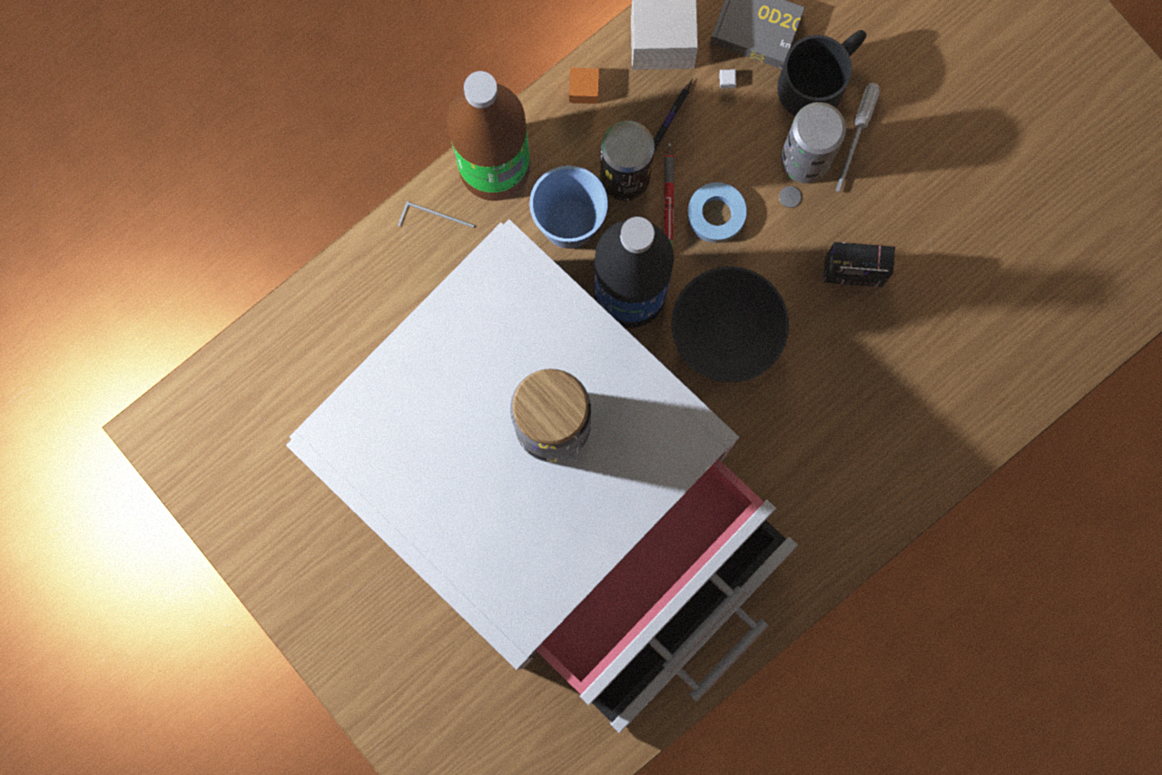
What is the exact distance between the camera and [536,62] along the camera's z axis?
9.785 ft

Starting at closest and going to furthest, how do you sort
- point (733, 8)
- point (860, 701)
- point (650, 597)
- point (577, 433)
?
point (577, 433), point (650, 597), point (733, 8), point (860, 701)

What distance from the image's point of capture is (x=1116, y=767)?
9.341 ft

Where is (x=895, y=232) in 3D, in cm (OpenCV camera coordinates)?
(33.2, -16.3, 216.8)

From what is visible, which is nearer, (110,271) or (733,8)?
(733,8)

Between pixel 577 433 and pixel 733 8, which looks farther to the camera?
pixel 733 8

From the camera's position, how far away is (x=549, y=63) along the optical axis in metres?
2.982

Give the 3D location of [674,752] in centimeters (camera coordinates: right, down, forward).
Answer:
(12.9, 50.7, 285.1)

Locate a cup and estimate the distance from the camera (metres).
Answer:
(568, 205), 2.169 metres

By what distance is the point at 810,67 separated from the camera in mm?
2188

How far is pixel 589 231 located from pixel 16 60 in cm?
120.6

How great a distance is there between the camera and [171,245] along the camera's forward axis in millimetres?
2948

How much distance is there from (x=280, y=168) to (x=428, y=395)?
43.98 inches

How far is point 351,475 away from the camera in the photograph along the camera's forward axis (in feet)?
6.309

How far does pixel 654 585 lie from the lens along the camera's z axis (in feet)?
6.574

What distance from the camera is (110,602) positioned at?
113.39 inches

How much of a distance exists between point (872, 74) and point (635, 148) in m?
0.311

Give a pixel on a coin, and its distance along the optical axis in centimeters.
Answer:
(790,197), 217.1 centimeters

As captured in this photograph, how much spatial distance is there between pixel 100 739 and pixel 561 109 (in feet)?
3.991
